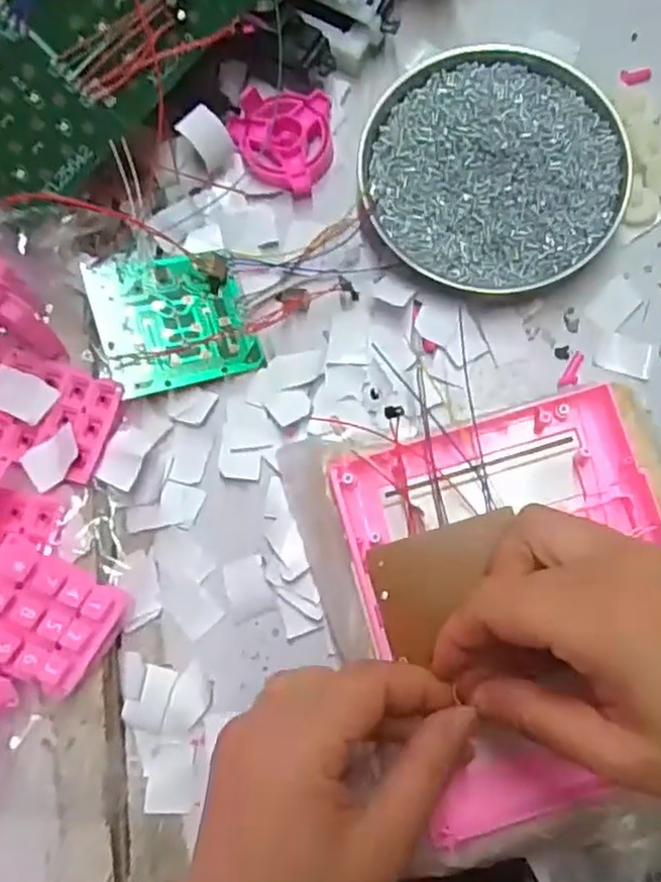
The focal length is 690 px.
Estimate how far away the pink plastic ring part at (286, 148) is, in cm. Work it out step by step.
Opposite edges: (294, 92), (295, 198)
Real span ≈ 5.6 cm
Span in pixels = √((295 - 294)² + (198 - 92)²) = 106 px
Distance from the camera = focal length × real span / span in pixels = 690 × 5.6 / 106 = 36.5 cm
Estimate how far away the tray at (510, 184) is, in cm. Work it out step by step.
Opposite edges: (356, 169), (632, 169)
Real span ≈ 14.4 cm
Span in pixels = 632 - 356 = 276 px
Distance from the camera = focal length × real span / span in pixels = 690 × 14.4 / 276 = 36.0 cm
